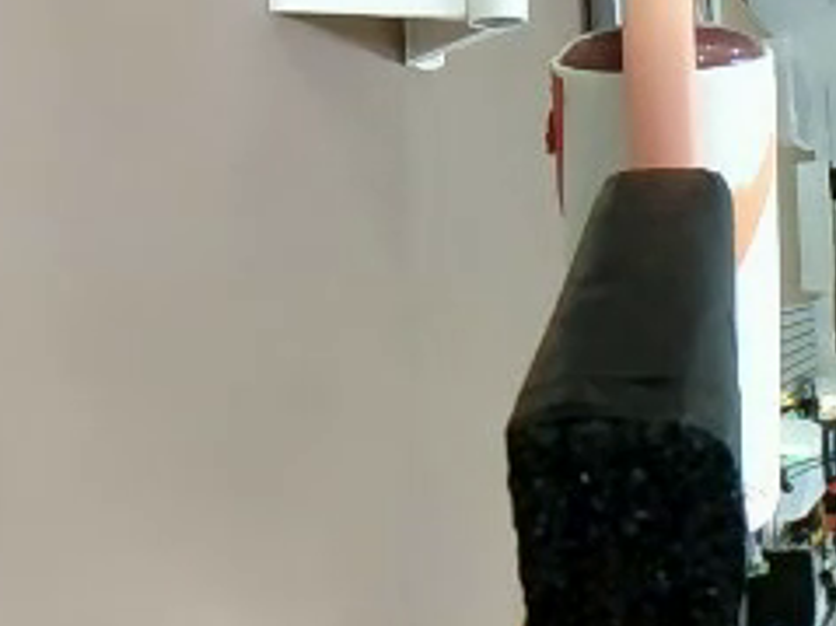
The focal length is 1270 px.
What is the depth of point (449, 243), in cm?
67.1
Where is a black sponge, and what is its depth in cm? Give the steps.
Position in the image: (627, 407)
Edge pixels: (525, 599), (742, 589)
Span in the image = √((742 − 525)² + (599 − 589)²) = 217 px
True span ≈ 1.7 cm
Depth = focal length × true span ÷ span in the image = 1270 × 1.7 ÷ 217 = 9.9 cm
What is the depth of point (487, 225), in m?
0.722
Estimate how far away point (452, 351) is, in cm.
67.0
